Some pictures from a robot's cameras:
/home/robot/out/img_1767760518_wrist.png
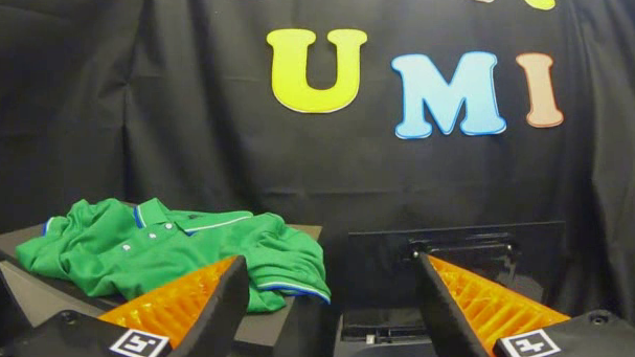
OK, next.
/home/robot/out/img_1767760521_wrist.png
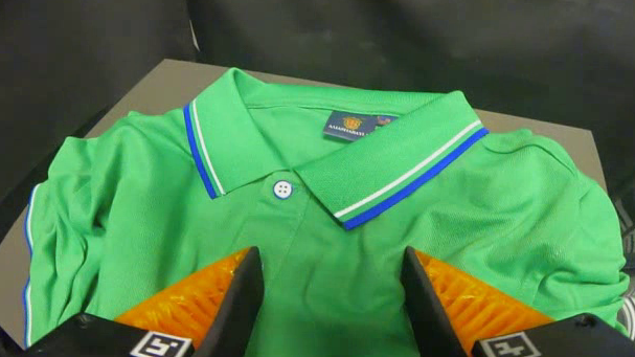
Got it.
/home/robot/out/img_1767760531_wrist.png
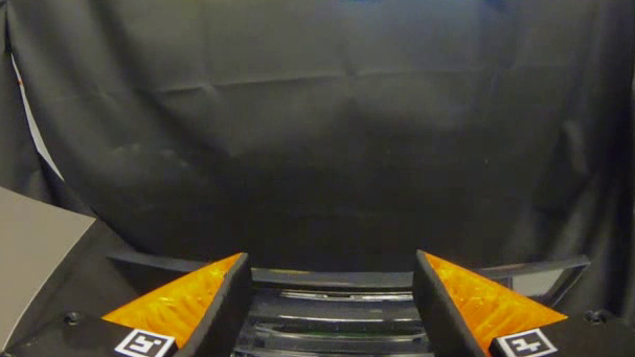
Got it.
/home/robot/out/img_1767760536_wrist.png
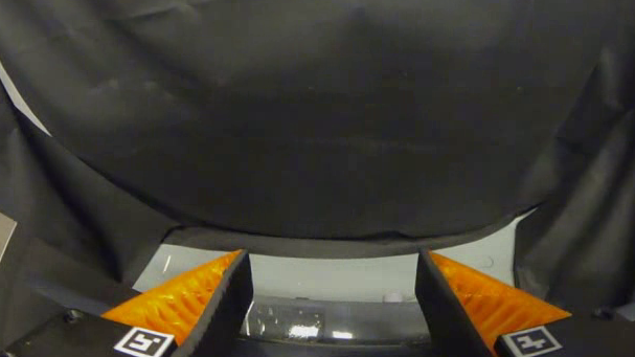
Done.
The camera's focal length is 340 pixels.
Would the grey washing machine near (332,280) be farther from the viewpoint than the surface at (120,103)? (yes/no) yes
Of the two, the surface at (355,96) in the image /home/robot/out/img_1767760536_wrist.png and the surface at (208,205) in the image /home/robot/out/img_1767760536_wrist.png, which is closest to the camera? The surface at (355,96) in the image /home/robot/out/img_1767760536_wrist.png is the nearer one.
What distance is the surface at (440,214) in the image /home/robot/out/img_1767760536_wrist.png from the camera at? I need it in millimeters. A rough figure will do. The camera is 978 millimetres from the surface at (440,214) in the image /home/robot/out/img_1767760536_wrist.png.
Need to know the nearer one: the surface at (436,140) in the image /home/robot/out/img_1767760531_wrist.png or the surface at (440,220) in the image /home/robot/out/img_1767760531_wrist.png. The surface at (436,140) in the image /home/robot/out/img_1767760531_wrist.png is the nearer one.
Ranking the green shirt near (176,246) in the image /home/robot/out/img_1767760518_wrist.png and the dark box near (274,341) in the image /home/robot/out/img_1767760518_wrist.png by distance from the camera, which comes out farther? That's the green shirt.
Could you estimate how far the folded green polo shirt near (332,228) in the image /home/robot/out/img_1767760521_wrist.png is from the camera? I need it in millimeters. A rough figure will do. I'd estimate 165 millimetres.
